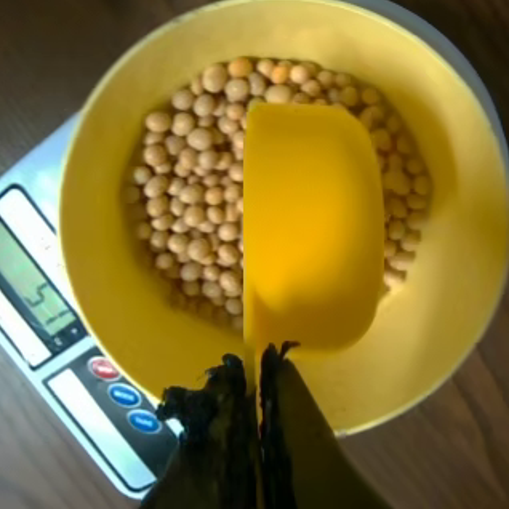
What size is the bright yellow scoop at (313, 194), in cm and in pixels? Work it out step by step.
Real size ≈ 5.4 cm
Opposite edges: (313, 106), (313, 349)
Size in pixels = 349 - 106 = 243 px
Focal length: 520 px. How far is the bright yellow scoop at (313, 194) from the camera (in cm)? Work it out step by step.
Depth = focal length * real size / size in pixels = 520 * 5.4 / 243 = 11.6 cm
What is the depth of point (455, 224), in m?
0.152
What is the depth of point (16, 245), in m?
0.215
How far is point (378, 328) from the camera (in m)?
0.169
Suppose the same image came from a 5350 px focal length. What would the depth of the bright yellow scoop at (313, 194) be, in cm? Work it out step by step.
Depth = focal length * real size / size in pixels = 5350 * 5.4 / 243 = 118.9 cm
